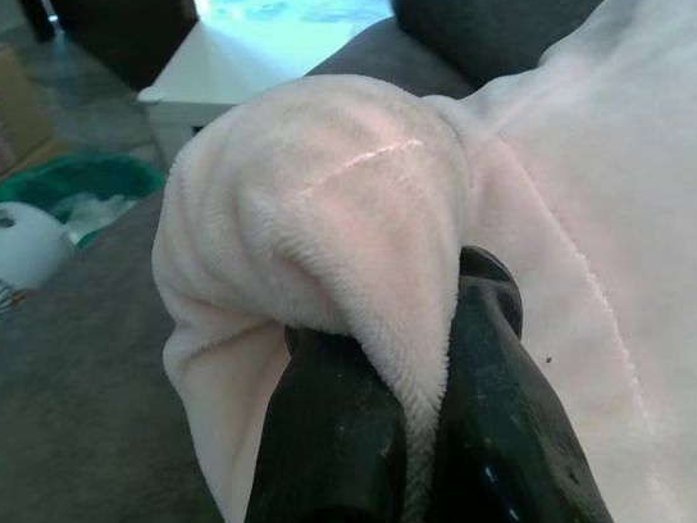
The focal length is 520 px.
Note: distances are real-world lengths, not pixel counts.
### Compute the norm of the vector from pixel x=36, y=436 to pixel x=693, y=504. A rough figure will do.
Roughly 0.28 metres in a straight line.

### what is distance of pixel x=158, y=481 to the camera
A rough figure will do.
Roughly 0.25 metres.

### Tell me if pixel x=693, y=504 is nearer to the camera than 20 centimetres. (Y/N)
Y

